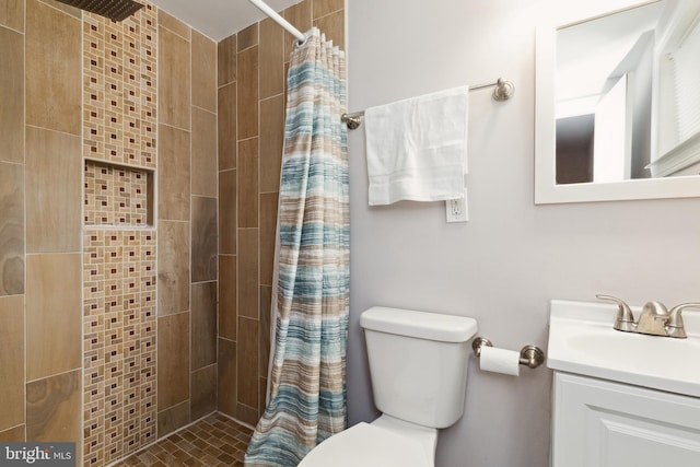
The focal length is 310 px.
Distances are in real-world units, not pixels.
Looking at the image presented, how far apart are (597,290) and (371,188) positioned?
35.0 inches

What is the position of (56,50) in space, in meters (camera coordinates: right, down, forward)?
(-1.24, -0.77, 1.32)

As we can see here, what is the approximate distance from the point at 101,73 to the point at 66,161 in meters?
0.45

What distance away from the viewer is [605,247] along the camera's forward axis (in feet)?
3.30

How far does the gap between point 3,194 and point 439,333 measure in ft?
5.62

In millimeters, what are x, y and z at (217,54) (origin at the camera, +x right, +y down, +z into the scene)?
(-844, -1140, 1988)

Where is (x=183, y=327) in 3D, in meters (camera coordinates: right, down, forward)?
(-0.95, 0.54, 1.78)

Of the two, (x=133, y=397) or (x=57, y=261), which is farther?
(x=133, y=397)

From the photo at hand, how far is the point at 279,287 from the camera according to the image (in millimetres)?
1382

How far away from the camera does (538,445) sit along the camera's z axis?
43.1 inches

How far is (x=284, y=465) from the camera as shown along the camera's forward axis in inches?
53.5

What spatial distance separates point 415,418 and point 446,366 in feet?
0.82

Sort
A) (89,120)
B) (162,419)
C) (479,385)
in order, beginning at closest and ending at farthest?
(479,385) < (89,120) < (162,419)

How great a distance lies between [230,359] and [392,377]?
3.73 feet

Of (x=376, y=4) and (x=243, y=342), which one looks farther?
(x=243, y=342)

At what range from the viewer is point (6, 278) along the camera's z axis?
3.92ft

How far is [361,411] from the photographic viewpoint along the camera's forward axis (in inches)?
57.7

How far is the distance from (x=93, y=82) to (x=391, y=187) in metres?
1.44

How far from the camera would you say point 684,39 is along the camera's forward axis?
0.94m

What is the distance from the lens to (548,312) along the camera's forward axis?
1.08m

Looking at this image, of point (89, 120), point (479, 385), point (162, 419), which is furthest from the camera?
point (162, 419)

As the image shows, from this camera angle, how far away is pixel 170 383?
172 centimetres

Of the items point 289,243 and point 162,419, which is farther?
point 162,419
